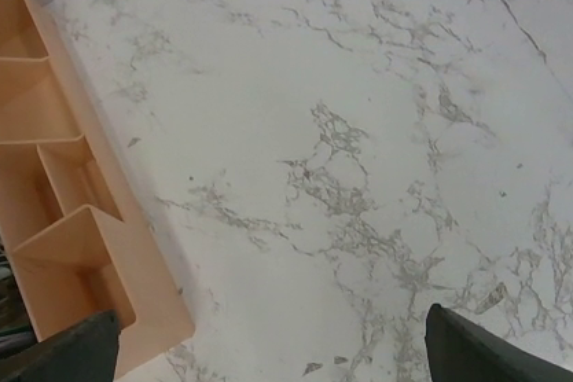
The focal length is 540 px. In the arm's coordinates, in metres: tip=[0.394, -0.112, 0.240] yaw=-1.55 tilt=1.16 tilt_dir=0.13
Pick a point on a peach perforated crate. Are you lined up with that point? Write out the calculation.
Peach perforated crate: pixel (85, 257)
Where the gripper would land if lowered straight down: (358, 368)
Gap right in the picture ≈ -0.186 m
Gap up in the picture ≈ 0.079 m
Picture right, in the arm's axes = (cos(yaw), sin(yaw)) = (cos(-1.55), sin(-1.55)) = (0.021, -1.000)
Picture up, in the arm's axes = (-sin(yaw), cos(yaw)) = (1.000, 0.021)
Move = gap right * picture right + gap up * picture up = -0.186 * (0.021, -1.000) + 0.079 * (1.000, 0.021) = (0.075, 0.188) m
New position = tip + move = (0.394, -0.112) + (0.075, 0.188) = (0.469, 0.076) m
Length of the move = sqrt(0.075^2 + 0.188^2) = 0.202 m
Lined up (within 0.02 m)? 0.202 >= 0.02, so no
